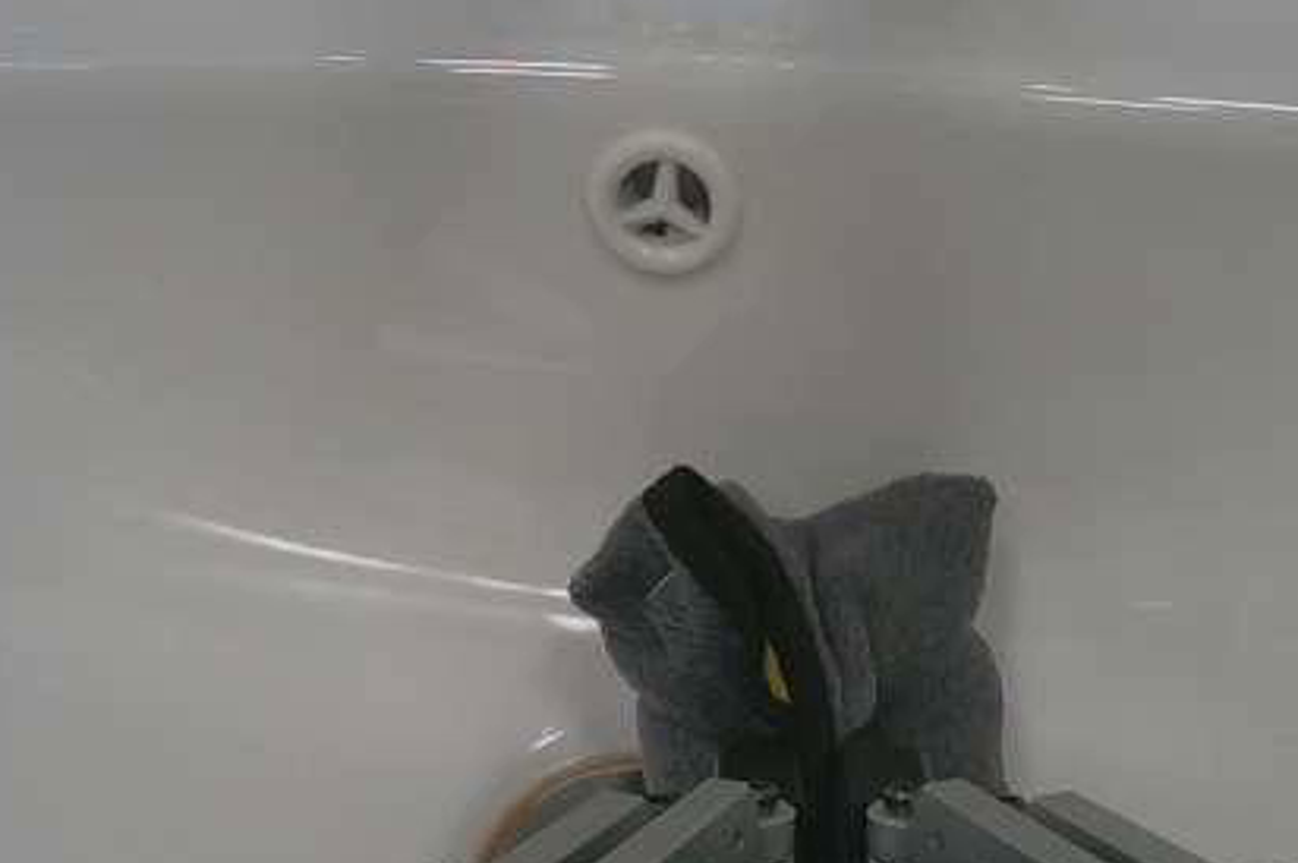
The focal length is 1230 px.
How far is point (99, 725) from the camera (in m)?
0.261
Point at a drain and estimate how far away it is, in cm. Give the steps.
Position in the image: (660, 190)
Edge pixels: (587, 203), (738, 203)
Size in the image = 738 - 587 = 151 px
Actual size ≈ 3.0 cm
Distance = focal length * actual size / size in the image = 1230 * 3.0 / 151 = 24.4 cm
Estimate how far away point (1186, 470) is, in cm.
25.6
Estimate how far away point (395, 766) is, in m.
0.262
